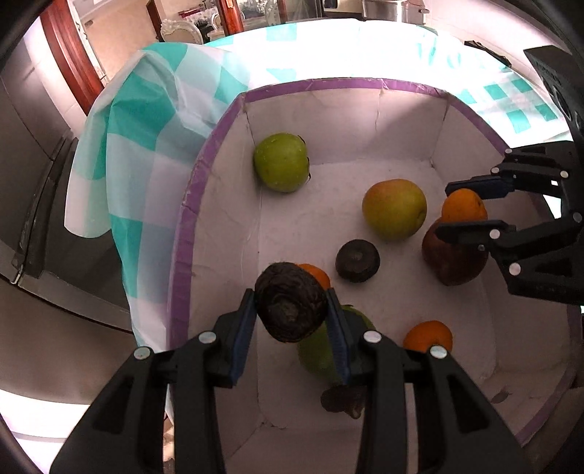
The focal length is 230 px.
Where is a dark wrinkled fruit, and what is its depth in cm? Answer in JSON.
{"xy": [290, 300], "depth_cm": 10.2}
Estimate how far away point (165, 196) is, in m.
0.146
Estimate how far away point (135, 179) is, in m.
0.126
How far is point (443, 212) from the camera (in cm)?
13.7
